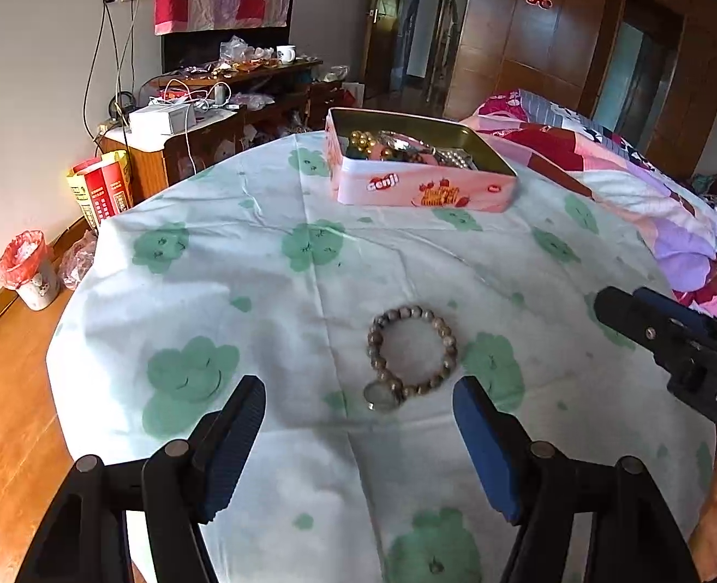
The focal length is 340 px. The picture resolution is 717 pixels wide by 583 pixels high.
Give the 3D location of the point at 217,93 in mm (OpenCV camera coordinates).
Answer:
(-541, -765, 1049)

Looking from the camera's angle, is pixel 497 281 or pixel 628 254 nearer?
pixel 497 281

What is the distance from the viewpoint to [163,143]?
889 millimetres

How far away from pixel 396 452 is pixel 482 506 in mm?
52

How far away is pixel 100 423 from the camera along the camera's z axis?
0.125m

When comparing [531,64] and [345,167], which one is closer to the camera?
[345,167]

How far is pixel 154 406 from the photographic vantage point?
135 mm

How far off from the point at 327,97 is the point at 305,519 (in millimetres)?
2087

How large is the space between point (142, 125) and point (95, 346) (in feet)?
3.664

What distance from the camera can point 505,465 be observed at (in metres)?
0.065

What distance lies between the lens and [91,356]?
0.147m

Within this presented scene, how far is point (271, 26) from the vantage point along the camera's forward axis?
1.366 meters

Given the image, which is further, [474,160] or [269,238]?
[474,160]

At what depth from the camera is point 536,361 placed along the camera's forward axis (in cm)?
20.3

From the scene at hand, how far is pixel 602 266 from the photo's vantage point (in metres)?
0.301

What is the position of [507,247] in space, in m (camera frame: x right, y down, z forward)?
(0.143, -0.043, 0.299)

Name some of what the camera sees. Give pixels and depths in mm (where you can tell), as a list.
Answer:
- pink biscuit tin [411, 166]: 292 mm
- small bin [29, 266]
- brown beaded bracelet [411, 350]
- cluttered sideboard [223, 97]: 1070 mm
- green-flowered tablecloth [256, 277]: 220 mm

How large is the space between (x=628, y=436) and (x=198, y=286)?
307 mm
